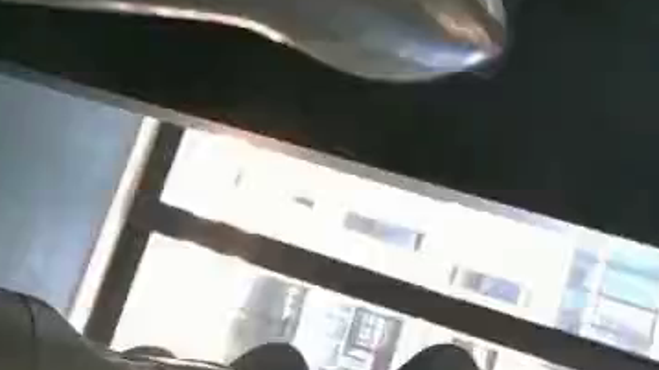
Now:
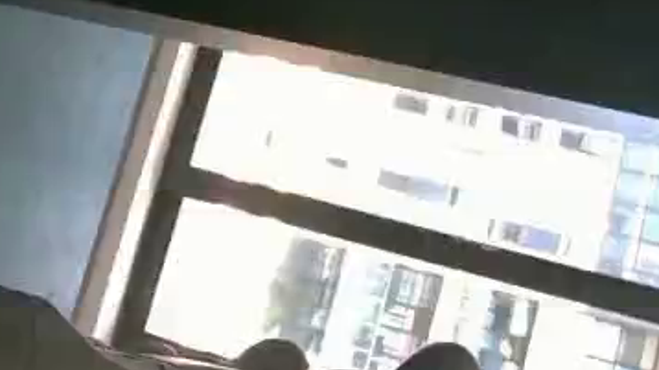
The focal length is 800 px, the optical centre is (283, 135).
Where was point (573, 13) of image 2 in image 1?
[507, 134]
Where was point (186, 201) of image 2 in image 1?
[153, 236]
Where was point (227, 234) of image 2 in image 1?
[191, 270]
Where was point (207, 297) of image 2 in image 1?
[168, 330]
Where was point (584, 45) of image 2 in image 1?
[514, 161]
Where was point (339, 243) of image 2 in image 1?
[301, 284]
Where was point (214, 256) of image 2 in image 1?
[178, 290]
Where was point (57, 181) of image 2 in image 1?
[48, 224]
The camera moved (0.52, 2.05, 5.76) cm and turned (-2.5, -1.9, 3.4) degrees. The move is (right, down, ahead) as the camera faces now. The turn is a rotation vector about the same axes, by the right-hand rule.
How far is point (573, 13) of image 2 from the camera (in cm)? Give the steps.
Same point in image 1: (507, 134)
Lens distortion: small
Corrected for the turn = (507, 134) rotated by (2.5, 1.9, -3.4) degrees = (535, 85)
Parallax in y = 85 - 13 = 72 px
Pixels from centre = 85 - 135 = -50 px
Depth = (focal length * move down - pixels from centre * move ahead) / parallax = (800 * 2.05 - (-50) * 5.76) / 72 = (1640 - (-288)) / 72 = 1928 / 72 = 26.8 cm
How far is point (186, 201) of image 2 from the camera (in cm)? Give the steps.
Same point in image 1: (153, 236)
Lens distortion: small
Corrected for the turn = (153, 236) rotated by (2.5, 1.9, -3.4) degrees = (186, 207)
Parallax in y = 207 - 201 = 6 px, too small to triangulate
Estimated depth ~ 256.8 cm
